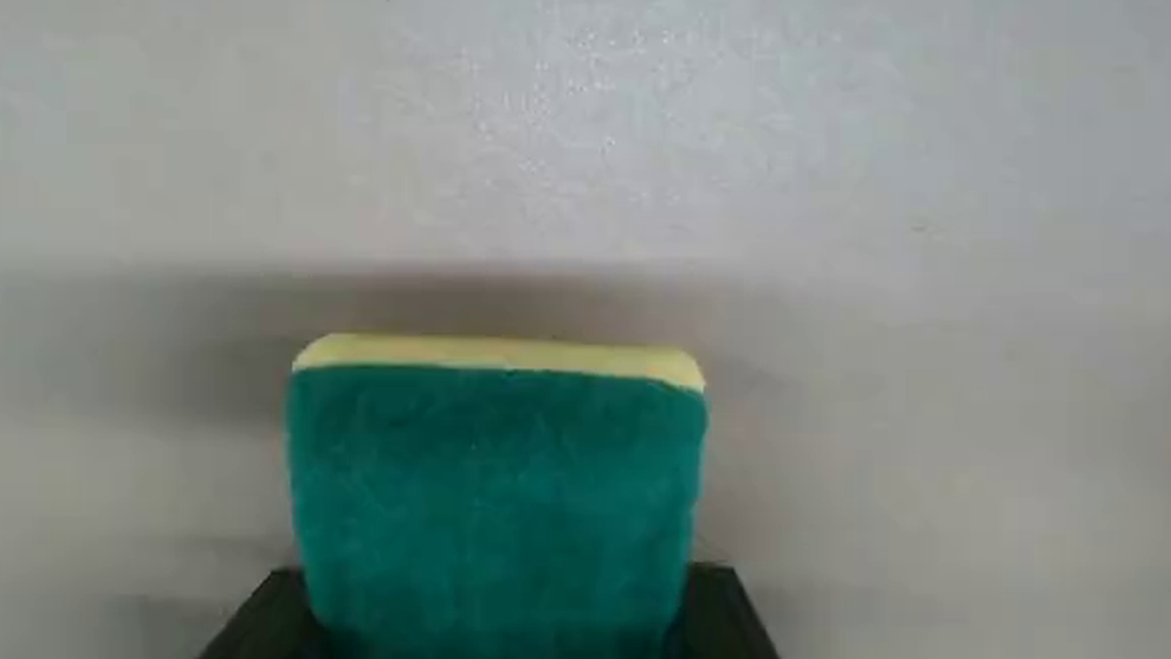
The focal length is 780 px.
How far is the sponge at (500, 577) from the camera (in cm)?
12.5
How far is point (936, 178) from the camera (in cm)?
14.4
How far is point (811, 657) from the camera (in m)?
0.158
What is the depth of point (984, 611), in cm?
15.8
